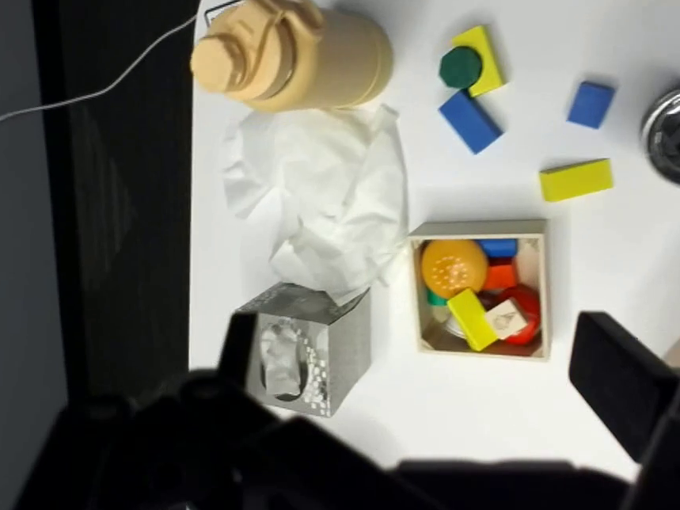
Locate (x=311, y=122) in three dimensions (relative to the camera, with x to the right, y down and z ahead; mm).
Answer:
(-33, -149, 654)

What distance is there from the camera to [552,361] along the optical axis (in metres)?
0.635

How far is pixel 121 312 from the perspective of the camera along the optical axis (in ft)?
6.033

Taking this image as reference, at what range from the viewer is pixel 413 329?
689mm

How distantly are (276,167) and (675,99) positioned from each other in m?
0.397

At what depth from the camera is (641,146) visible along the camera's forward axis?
1.823 feet

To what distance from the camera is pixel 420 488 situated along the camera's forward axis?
84 mm

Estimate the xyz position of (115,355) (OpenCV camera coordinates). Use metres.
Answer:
(-0.757, 0.337, 1.902)

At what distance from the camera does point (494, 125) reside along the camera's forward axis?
0.591 m

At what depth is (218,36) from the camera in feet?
1.373

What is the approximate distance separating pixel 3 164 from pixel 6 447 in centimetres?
86.5

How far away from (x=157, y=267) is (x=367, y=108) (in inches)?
48.95

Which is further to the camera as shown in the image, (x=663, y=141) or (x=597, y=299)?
(x=597, y=299)

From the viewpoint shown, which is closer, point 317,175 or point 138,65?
point 317,175

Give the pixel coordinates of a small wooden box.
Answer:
[481, 357]

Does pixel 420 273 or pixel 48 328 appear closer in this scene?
pixel 420 273

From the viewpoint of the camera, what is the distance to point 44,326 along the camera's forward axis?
177.5 centimetres

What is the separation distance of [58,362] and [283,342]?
1.542m
